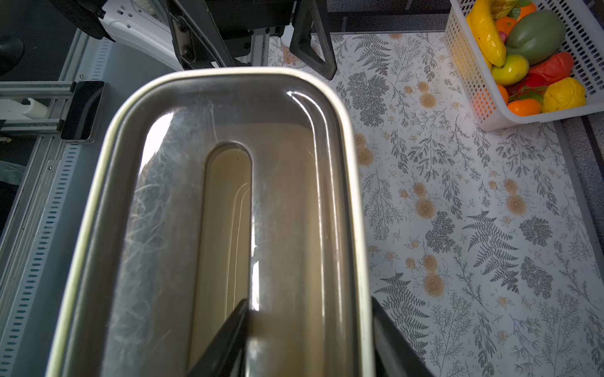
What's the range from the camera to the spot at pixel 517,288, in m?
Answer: About 0.422 m from the camera.
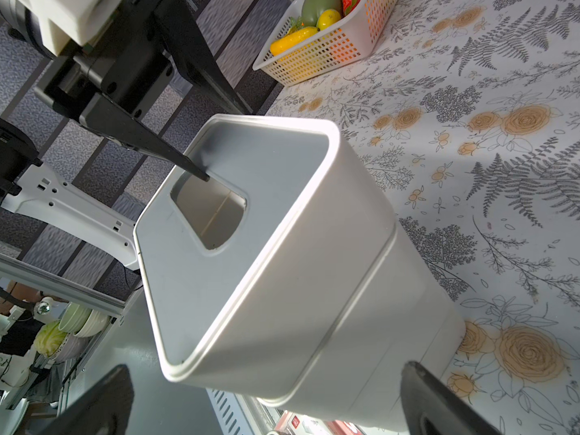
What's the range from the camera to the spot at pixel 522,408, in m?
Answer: About 0.222 m from the camera.
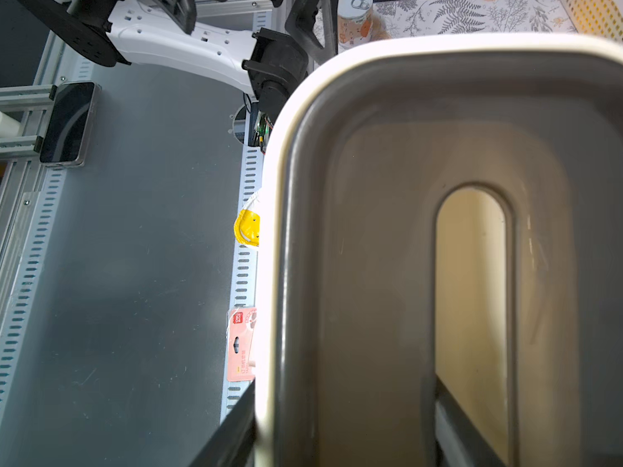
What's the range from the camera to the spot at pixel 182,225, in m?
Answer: About 0.506 m from the camera.
